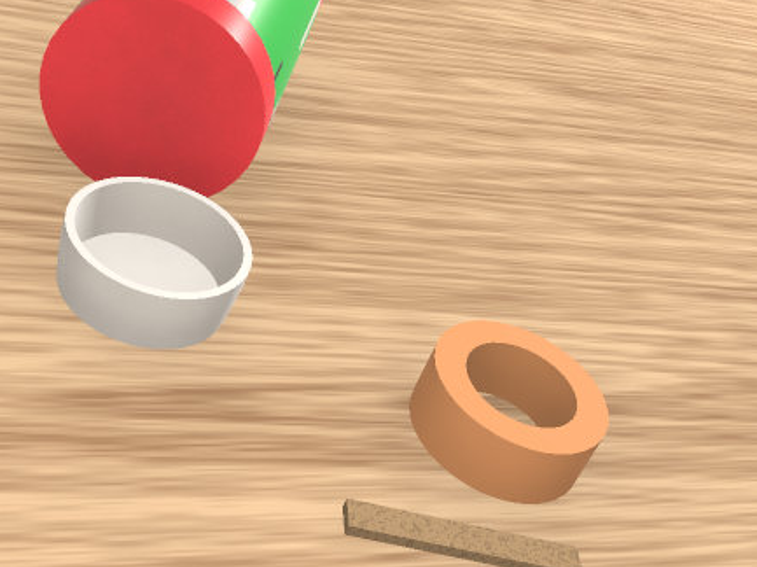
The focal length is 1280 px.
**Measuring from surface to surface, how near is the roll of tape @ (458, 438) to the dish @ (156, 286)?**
2.1 inches

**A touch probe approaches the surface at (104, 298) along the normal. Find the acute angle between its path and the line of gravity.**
85°

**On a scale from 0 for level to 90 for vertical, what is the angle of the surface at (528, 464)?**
90°

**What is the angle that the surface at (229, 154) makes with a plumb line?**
0°

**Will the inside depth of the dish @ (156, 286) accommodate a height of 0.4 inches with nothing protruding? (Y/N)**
Y

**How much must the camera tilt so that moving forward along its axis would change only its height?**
56°

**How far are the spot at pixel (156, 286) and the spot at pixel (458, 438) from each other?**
3.6 inches

